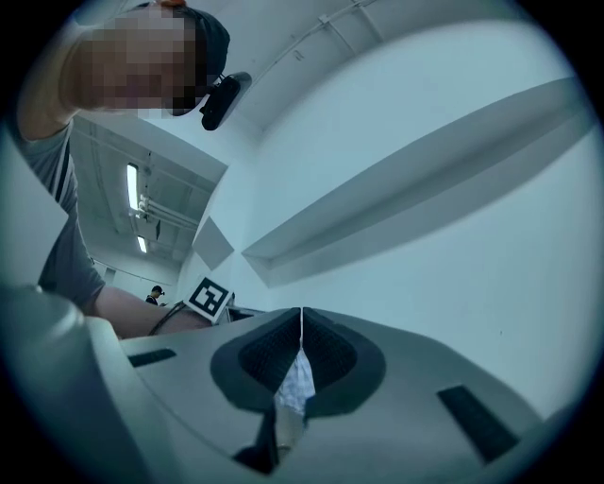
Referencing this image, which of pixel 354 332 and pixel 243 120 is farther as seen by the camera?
pixel 243 120

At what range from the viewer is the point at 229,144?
0.936 metres

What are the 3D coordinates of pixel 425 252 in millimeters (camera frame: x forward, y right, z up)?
(283, 299, -29)

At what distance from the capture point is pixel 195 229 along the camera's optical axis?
7.684 ft

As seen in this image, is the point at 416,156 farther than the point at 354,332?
Yes

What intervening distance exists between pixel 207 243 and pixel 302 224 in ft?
1.777

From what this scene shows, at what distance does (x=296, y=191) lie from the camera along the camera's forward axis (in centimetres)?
45.0

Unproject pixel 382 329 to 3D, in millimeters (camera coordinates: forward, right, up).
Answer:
(69, 47, -51)

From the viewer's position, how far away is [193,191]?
79.28 inches

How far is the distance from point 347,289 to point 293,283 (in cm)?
22.3

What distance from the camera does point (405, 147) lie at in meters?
0.237

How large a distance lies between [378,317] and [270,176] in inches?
28.47

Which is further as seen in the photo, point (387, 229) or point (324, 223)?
point (324, 223)

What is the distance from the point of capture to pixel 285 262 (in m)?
0.614

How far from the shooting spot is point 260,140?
1.302 m

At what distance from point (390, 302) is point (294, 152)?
0.662 metres

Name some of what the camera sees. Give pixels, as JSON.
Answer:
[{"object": "pale fabric strip", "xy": [297, 383]}]

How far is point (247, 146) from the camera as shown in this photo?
1.109m
